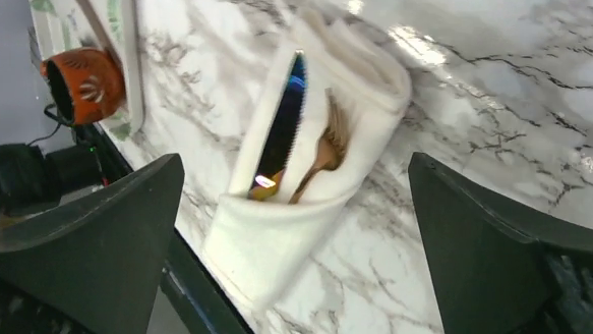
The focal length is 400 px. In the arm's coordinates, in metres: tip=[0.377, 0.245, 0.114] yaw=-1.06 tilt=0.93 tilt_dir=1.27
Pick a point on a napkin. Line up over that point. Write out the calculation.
Napkin: at (259, 242)
Going straight down, the gripper lands at: (386, 125)
Error right in the picture ≈ -0.112 m
Error up in the picture ≈ -0.115 m
Picture right, in the arm's axes = (cos(yaw), sin(yaw)) = (cos(-1.06), sin(-1.06)) = (0.489, -0.872)
Picture up, in the arm's axes = (-sin(yaw), cos(yaw)) = (0.872, 0.489)
Move = error right × picture right + error up × picture up = -0.112 × (0.489, -0.872) + (-0.115) × (0.872, 0.489) = (-0.155, 0.041) m
New position = tip + move = (0.377, 0.245) + (-0.155, 0.041) = (0.222, 0.286) m
Distance to move = √((-0.155)² + 0.041²) = 0.160 m
Lined up to begin with (within 0.02 m)? 0.160 ≥ 0.02, so no
